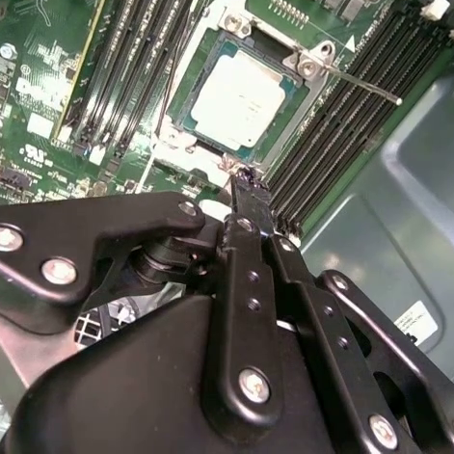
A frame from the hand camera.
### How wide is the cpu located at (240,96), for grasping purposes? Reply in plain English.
Looks like 1.7 in.

